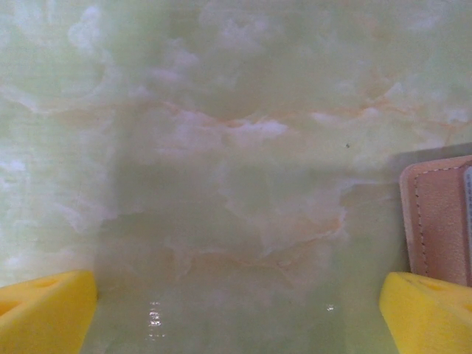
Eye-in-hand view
fingertips to the tan card holder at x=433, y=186 along approach axis ... 8 mm
gripper-frame in-plane end effector move to the tan card holder ... right: 60 mm, up: 27 mm
